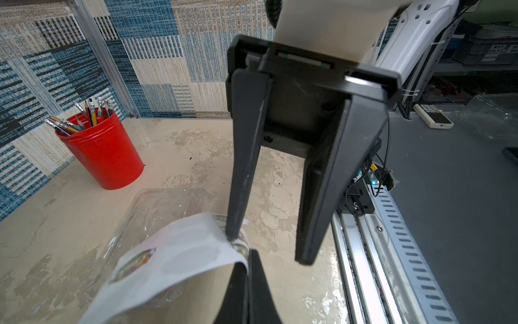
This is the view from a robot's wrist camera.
the red pencil cup located at 101,146 forward separation from fingertips along the gripper's axis (centimetres) = 28.7
required lateral move for the red pencil cup located at 101,146 = left
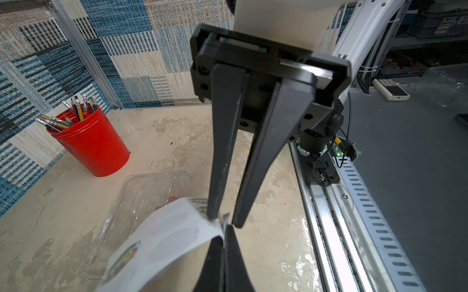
the red pencil cup located at 91,140 forward separation from fingertips along the gripper's axis (centimetres) = 28.1
required lateral move for the red pencil cup located at 91,140 = left
